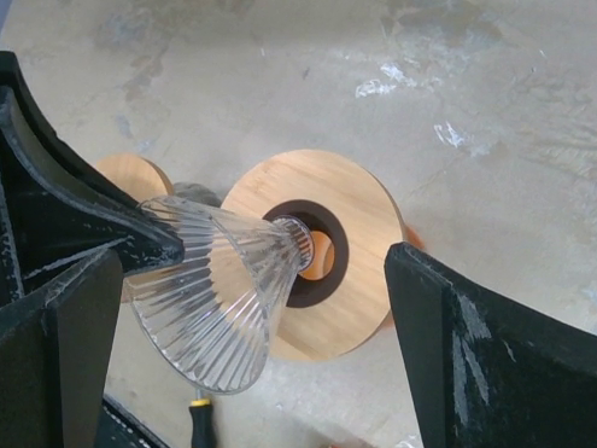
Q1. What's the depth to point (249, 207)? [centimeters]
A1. 31.5cm

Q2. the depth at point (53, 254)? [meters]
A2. 0.219m

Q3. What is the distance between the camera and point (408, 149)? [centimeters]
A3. 42.4cm

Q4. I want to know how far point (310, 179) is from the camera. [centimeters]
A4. 30.0cm

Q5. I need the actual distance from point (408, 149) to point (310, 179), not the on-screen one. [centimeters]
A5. 15.2cm

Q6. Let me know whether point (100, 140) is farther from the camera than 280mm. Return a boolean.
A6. true

